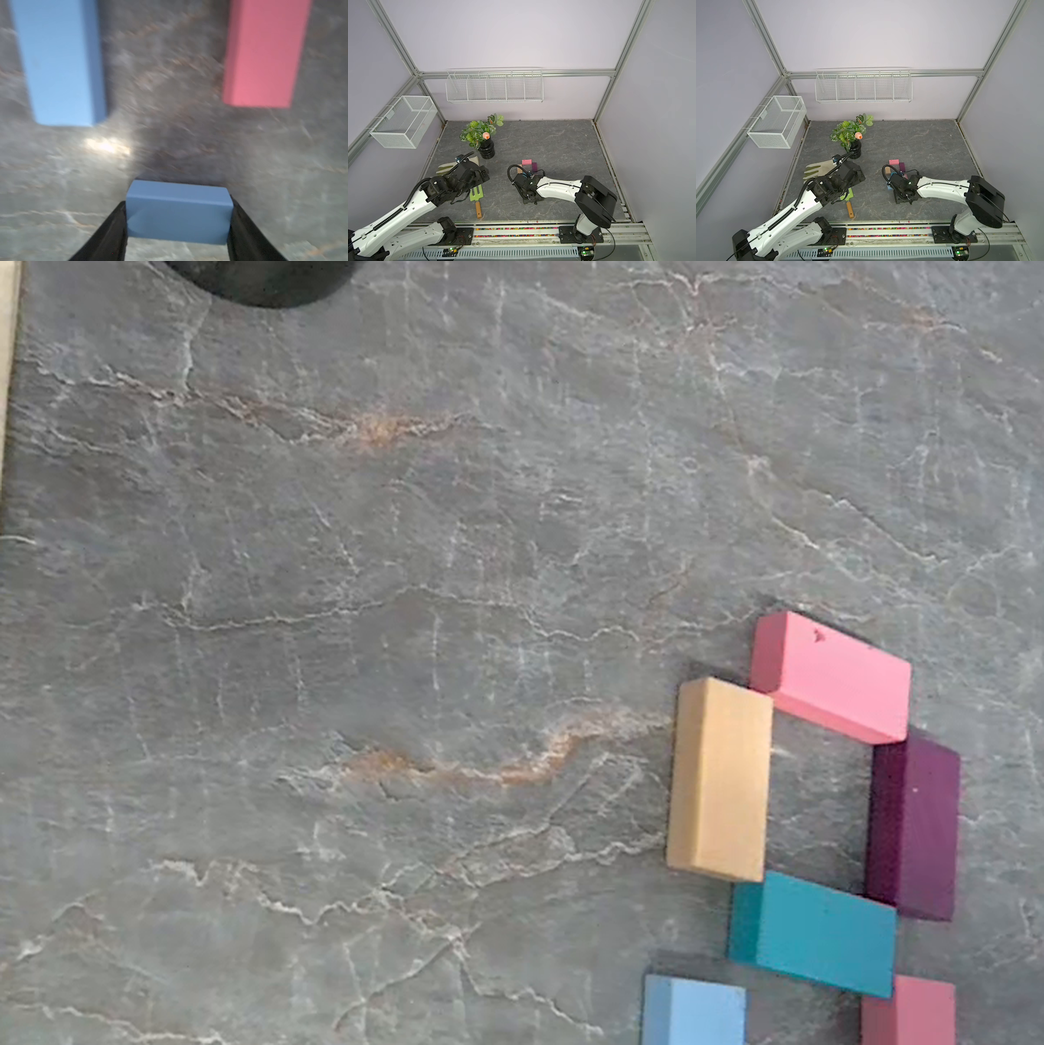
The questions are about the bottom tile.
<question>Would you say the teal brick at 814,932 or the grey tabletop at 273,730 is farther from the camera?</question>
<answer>teal brick</answer>
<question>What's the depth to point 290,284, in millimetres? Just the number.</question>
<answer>282</answer>
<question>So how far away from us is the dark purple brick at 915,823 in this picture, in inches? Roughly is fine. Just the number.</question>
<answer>15</answer>
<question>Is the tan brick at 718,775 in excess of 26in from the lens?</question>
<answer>No</answer>
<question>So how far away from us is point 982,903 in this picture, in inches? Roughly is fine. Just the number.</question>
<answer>17</answer>
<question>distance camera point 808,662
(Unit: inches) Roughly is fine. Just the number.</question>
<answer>15</answer>
